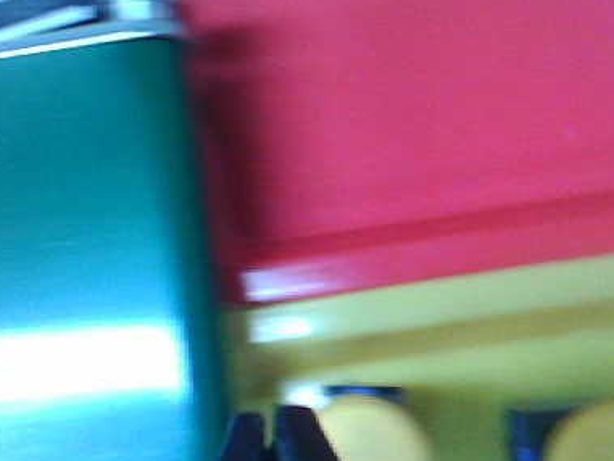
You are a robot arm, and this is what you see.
[request] camera to pixel (453, 395) distance pls
(1) 28.3 centimeters
(2) 15.2 centimeters
(3) 8.2 centimeters
(4) 52.7 centimeters
[reply] 1
[request] camera to pixel (121, 139) distance pls
(1) 11.5 centimeters
(2) 23.3 centimeters
[reply] 2
[request] camera to pixel (218, 436) distance pls
(1) 13.4 centimeters
(2) 23.1 centimeters
(3) 68.5 centimeters
(4) 39.8 centimeters
[reply] 2
[request] camera to pixel (572, 29) distance pls
(1) 54.5 centimeters
(2) 9.0 centimeters
(3) 29.9 centimeters
(4) 16.4 centimeters
[reply] 3
[request] camera to pixel (279, 448) distance pls
(1) 14.9 centimeters
(2) 9.8 centimeters
(3) 34.6 centimeters
(4) 22.7 centimeters
[reply] 2
[request] camera to pixel (371, 384) distance pls
(1) 10.6 centimeters
(2) 28.4 centimeters
(3) 17.4 centimeters
[reply] 2
[request] I want to know how far pixel (13, 232) is from the camera.
(1) 2.3 centimeters
(2) 23.1 centimeters
(3) 5.0 centimeters
(4) 10.7 centimeters
[reply] 2
[request] If I drew a straight line from pixel (279, 448) to pixel (453, 395), how long would it be?
(1) 6.6 centimeters
(2) 11.3 centimeters
(3) 19.6 centimeters
[reply] 3
